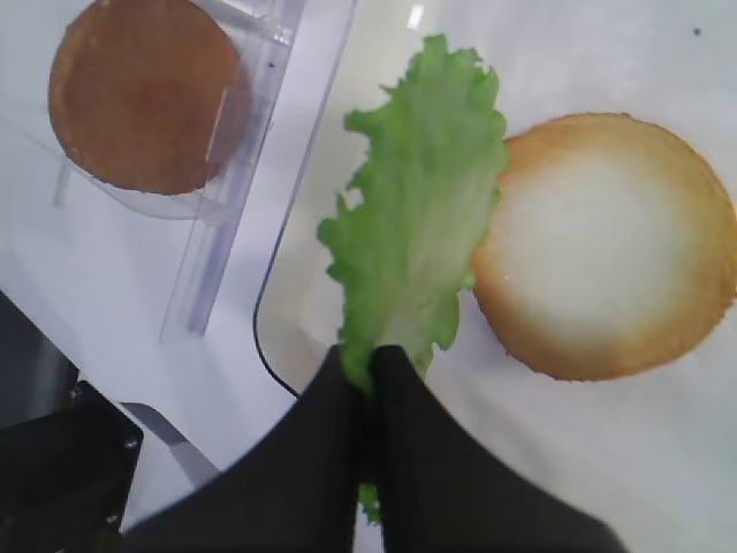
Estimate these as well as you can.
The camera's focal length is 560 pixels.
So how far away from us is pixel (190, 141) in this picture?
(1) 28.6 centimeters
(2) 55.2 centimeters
(1) 28.6 centimeters
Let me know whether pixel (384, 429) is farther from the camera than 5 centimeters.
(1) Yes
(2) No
(1) Yes
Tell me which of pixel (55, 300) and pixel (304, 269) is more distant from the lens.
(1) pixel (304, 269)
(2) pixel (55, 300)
(2) pixel (55, 300)
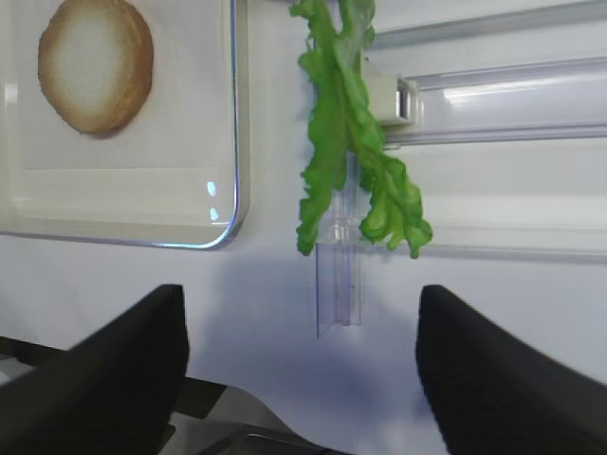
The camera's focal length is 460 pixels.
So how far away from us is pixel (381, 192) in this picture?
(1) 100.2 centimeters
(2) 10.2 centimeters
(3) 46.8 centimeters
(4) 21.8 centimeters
(4) 21.8 centimeters
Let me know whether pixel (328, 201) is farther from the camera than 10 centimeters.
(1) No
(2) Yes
(2) Yes
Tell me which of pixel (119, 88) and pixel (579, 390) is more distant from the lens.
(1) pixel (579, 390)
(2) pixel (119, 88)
(2) pixel (119, 88)
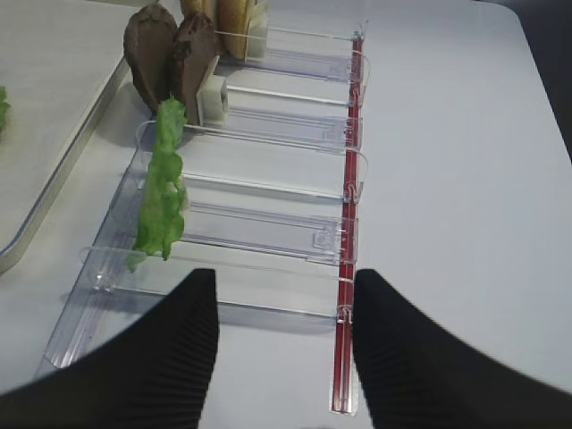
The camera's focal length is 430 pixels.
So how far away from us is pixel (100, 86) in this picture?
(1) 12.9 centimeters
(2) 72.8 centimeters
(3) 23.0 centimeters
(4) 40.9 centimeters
(4) 40.9 centimeters
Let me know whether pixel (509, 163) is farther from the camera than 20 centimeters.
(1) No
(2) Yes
(2) Yes
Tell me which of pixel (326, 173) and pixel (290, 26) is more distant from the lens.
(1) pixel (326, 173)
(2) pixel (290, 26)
(2) pixel (290, 26)
